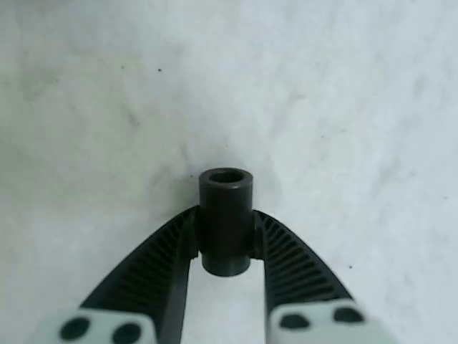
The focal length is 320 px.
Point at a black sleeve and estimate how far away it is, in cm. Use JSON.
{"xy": [225, 193], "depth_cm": 11.7}
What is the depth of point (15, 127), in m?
0.132
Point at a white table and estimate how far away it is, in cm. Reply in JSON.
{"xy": [108, 85], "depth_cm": 12.9}
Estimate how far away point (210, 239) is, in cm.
12.4
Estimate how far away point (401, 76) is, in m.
0.138
